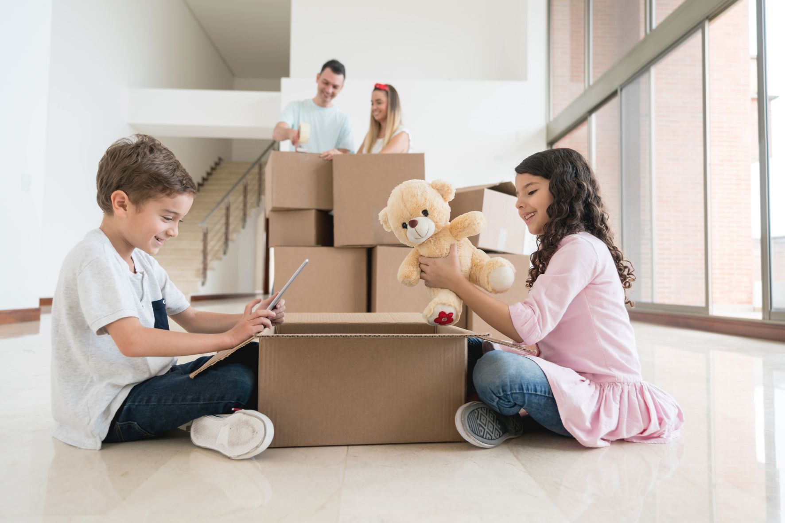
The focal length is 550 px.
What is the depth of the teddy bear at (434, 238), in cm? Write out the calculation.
Edges: (389, 196), (461, 313)
True size ≈ 28.9 cm
Size in pixels = √((461 - 389)² + (313 - 196)²) = 137 px
Distance = focal length × true size / size in pixels = 550 × 28.9 / 137 = 116.0 cm
